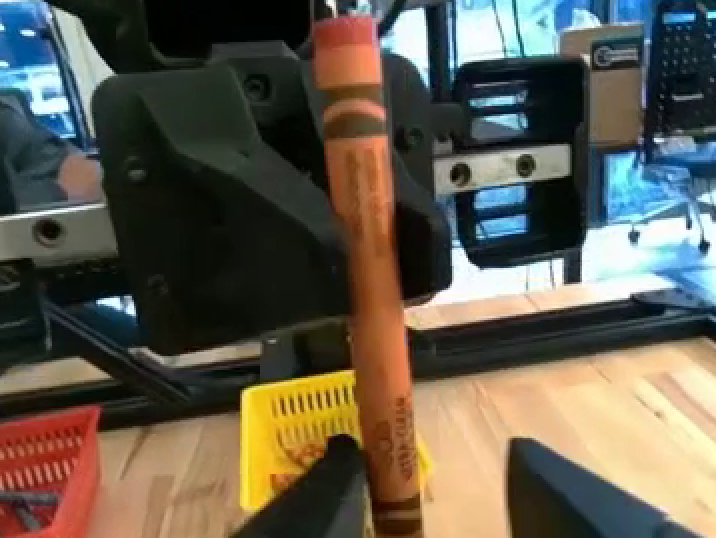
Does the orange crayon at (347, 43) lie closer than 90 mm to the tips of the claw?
Yes
